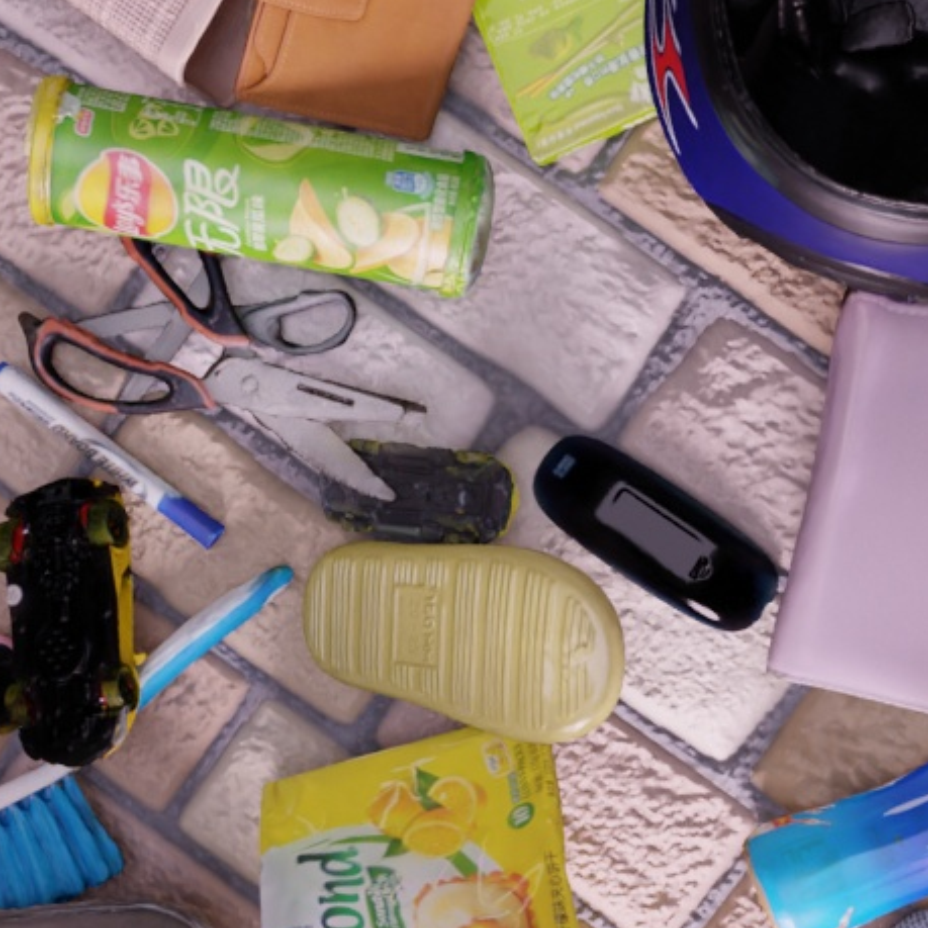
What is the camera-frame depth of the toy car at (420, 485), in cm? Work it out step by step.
Edge pixels: (324, 485), (516, 505)
True size across the line of sight ≈ 9.8 cm
Size in the image = √((516 − 324)² + (505 − 485)²) = 193 px
Focal length ≈ 1860 px
Depth = focal length × true size / size in the image = 1860 × 9.8 / 193 = 94.4 cm
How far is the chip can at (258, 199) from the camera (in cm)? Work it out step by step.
Edge pixels: (27, 143), (489, 226)
True size across the line of sight ≈ 22.7 cm
Size in the image = √((489 − 27)² + (226 − 143)²) = 469 px
Depth = focal length × true size / size in the image = 1860 × 22.7 / 469 = 90.0 cm
